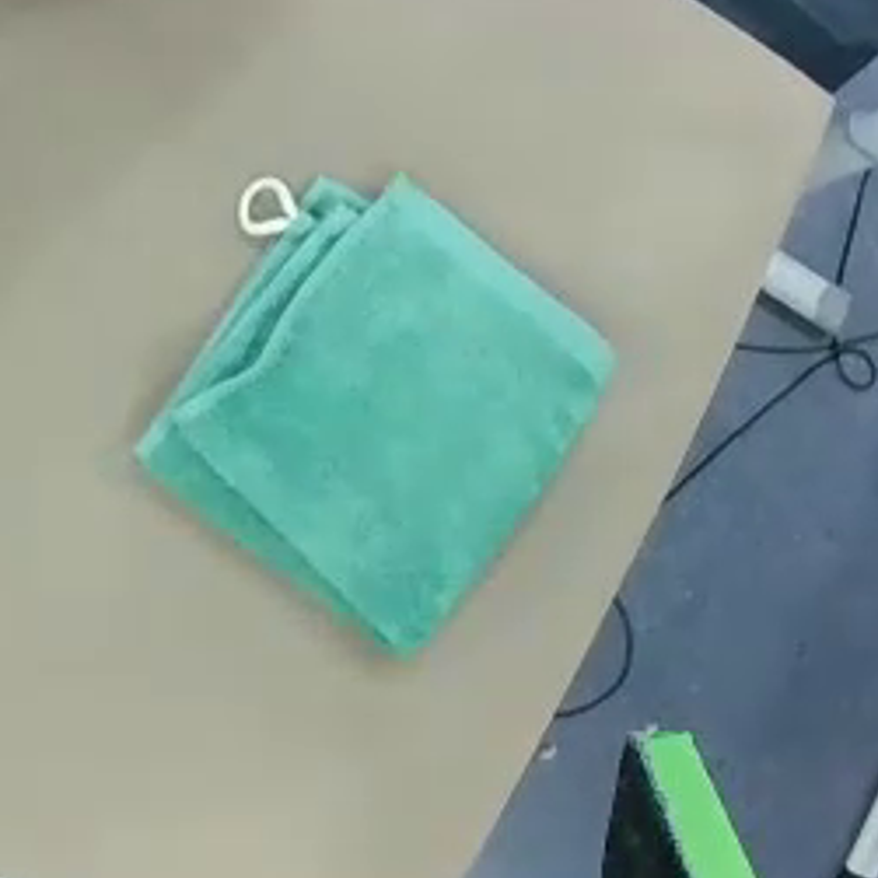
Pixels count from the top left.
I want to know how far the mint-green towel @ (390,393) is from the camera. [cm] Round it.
62
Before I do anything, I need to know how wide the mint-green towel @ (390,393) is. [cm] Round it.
18
